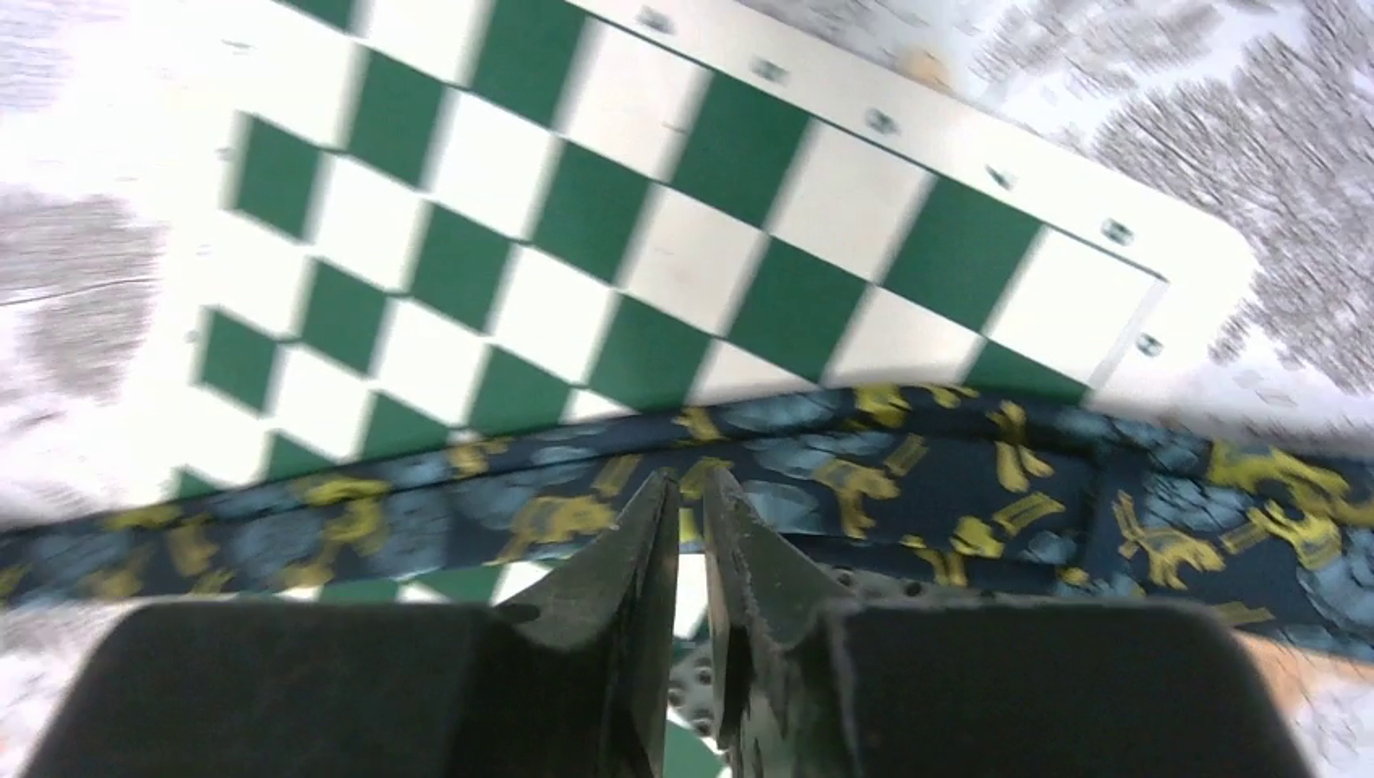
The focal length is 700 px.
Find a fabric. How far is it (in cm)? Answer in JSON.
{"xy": [947, 485], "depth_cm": 21.5}
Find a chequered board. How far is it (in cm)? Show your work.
Position in the image: (603, 206)
Opposite edges: (216, 243), (1241, 243)
Apparent size = 1241 - 216 = 1025 px
Physical size ≈ 33.9 cm
Distance = focal length × physical size / apparent size = 700 × 33.9 / 1025 = 23.2 cm
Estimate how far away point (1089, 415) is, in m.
0.209
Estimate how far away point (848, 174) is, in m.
0.211
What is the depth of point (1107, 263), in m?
0.204
